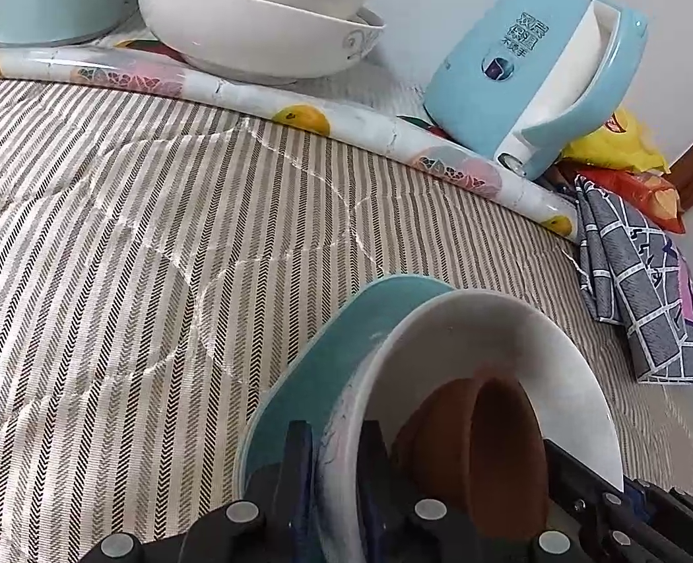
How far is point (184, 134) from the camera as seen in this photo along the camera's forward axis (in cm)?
22.2

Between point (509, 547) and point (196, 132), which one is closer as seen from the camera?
point (509, 547)

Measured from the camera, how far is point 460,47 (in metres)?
0.33

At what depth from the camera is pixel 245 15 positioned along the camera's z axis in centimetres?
19.5

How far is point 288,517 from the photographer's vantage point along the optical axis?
0.237 ft

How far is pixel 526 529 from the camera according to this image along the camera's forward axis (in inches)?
4.42

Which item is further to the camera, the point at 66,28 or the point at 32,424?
the point at 66,28

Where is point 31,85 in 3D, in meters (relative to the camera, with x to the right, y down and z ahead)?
(-0.214, -0.147, 0.194)

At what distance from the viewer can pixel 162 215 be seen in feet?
0.61

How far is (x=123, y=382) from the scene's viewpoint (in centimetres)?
13.6

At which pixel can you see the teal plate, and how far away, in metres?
(310,373), 0.126 metres

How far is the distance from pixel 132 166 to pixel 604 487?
26.1 cm

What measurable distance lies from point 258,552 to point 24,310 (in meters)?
0.14

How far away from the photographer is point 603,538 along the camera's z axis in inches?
3.31

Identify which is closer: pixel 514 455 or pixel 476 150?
pixel 514 455

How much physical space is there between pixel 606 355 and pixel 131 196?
1.216ft

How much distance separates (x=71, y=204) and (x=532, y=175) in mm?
377

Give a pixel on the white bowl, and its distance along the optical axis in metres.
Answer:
[500,346], 0.143 metres

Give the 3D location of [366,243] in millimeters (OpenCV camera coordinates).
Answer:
(12, -22, 233)
